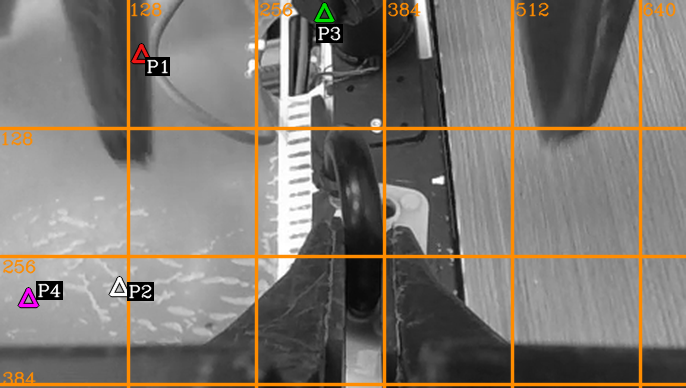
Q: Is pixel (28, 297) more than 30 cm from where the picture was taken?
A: yes
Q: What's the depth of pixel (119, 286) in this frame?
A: 50.2 cm
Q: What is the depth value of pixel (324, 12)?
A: 40.3 cm
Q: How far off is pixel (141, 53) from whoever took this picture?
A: 9.5 cm
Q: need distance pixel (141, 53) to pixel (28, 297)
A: 49.5 cm
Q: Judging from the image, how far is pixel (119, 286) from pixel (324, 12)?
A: 26.5 cm
